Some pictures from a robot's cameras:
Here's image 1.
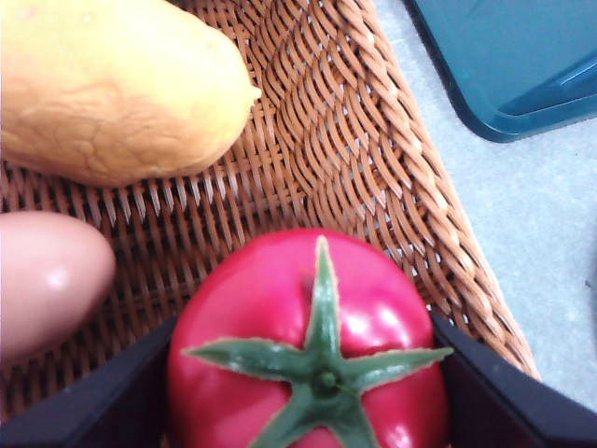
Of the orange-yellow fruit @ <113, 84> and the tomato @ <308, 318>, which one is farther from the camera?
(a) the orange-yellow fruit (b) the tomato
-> (a)
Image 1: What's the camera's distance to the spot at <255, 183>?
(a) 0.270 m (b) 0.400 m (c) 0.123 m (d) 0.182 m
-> (d)
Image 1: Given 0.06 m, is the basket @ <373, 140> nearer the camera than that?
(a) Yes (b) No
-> (b)
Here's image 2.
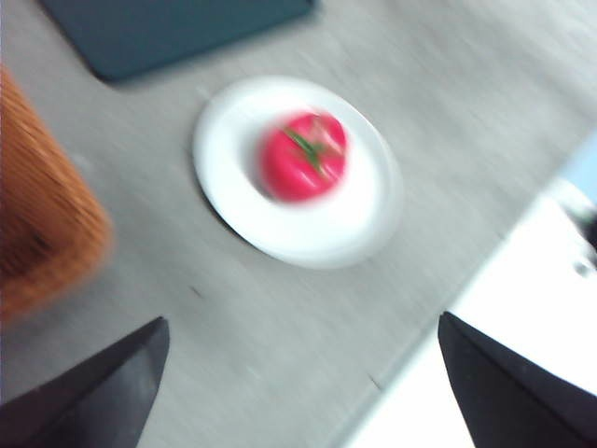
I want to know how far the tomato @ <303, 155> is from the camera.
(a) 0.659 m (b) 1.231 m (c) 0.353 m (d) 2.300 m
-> (c)
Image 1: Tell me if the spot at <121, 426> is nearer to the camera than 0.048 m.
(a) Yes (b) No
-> (b)
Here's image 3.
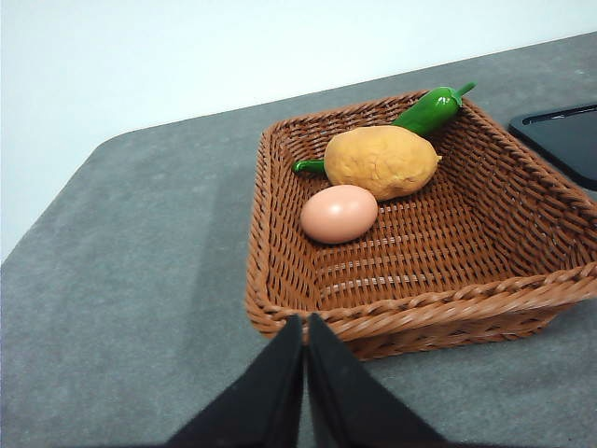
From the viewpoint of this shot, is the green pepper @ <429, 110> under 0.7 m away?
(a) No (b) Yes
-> (b)
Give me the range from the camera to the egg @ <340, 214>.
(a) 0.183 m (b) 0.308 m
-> (b)
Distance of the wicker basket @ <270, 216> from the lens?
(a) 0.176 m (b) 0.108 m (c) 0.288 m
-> (c)
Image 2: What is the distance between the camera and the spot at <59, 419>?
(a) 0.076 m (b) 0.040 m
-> (a)
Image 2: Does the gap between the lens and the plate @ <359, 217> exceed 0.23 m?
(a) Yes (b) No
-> (a)
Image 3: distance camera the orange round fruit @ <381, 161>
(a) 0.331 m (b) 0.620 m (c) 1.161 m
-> (a)
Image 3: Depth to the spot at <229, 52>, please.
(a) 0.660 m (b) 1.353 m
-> (a)
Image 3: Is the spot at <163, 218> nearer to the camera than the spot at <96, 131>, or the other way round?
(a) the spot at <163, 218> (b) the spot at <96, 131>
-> (a)
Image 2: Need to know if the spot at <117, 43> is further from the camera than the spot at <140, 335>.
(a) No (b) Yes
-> (b)
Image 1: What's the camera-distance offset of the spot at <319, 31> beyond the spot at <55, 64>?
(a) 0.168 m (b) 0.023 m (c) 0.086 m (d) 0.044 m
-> (d)
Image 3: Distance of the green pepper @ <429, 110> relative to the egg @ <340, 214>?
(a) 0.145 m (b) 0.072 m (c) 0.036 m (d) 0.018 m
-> (a)
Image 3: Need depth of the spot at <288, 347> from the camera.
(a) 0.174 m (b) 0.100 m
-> (b)
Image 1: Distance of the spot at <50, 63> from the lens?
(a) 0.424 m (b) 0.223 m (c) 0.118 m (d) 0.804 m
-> (c)
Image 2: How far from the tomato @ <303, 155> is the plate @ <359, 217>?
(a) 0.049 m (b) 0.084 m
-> (b)
